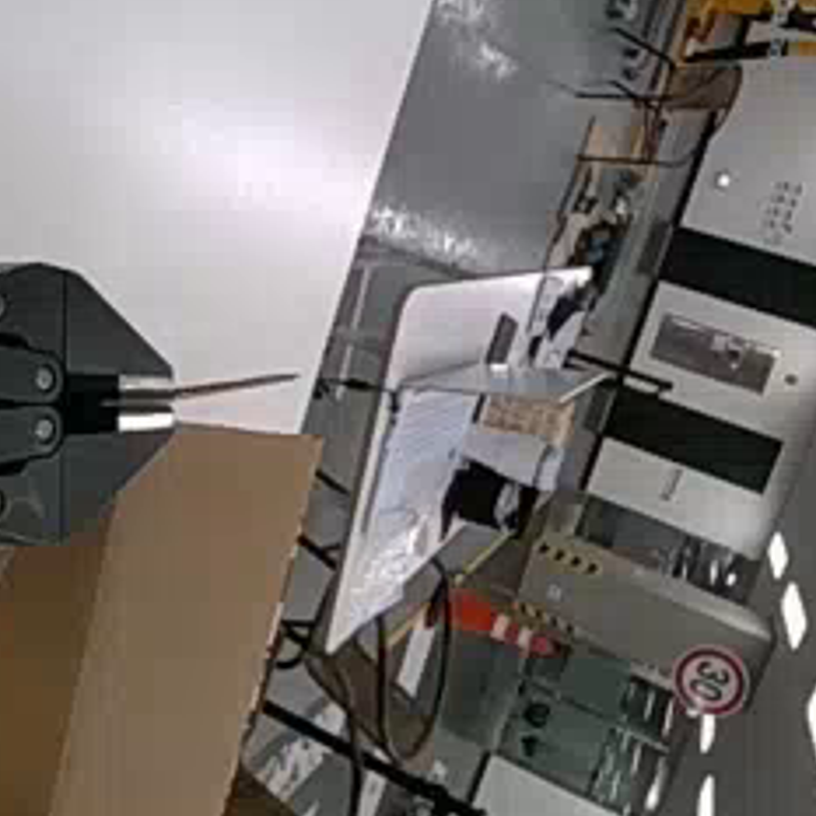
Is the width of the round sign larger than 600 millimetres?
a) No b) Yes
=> a
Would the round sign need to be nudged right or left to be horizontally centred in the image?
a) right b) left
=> b
